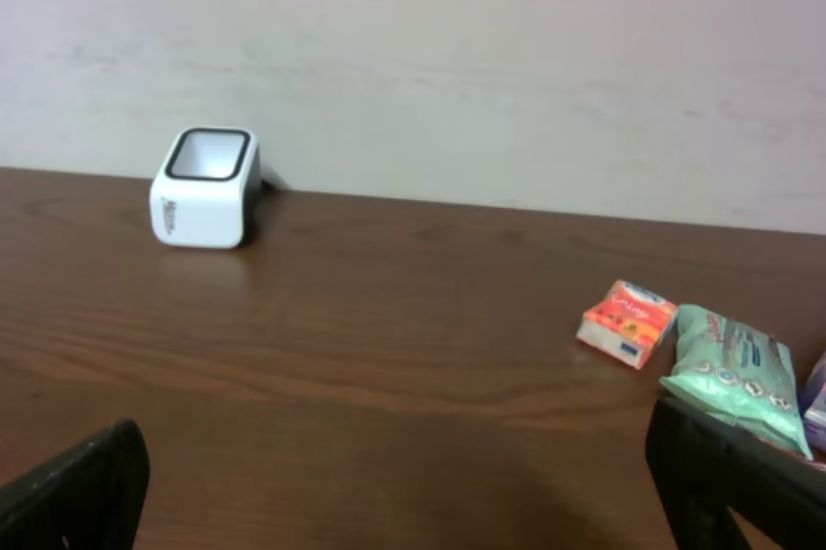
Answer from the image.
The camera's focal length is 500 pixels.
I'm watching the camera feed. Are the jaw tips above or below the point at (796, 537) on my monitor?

Above

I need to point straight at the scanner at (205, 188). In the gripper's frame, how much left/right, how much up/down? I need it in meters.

Left by 0.164 meters; down by 0.046 meters

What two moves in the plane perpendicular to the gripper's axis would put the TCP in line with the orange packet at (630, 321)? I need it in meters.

Right by 0.188 meters; down by 0.121 meters

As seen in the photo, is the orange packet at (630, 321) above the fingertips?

Yep

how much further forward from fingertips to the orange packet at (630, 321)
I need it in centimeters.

26.0 centimeters

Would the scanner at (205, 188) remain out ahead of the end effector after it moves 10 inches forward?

Yep

